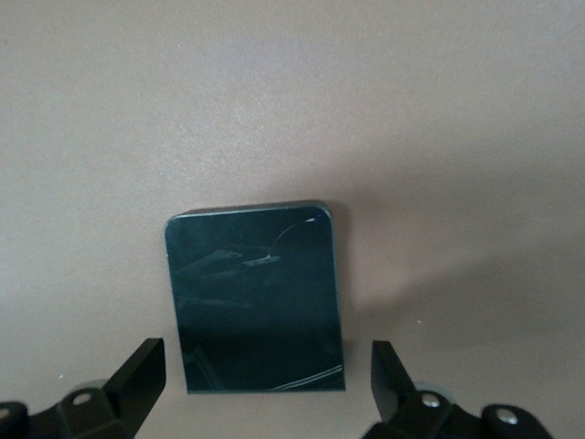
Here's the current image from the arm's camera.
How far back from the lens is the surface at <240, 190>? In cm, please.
It's roughly 16 centimeters from the lens.
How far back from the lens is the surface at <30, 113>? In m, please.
Somewhere near 0.17 meters.
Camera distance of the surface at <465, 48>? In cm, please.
It's 14 centimeters away.
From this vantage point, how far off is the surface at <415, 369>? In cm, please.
Roughly 17 centimeters from the viewpoint.
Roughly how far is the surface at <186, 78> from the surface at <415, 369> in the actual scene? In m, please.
They're about 0.17 meters apart.
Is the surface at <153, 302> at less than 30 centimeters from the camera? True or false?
True.
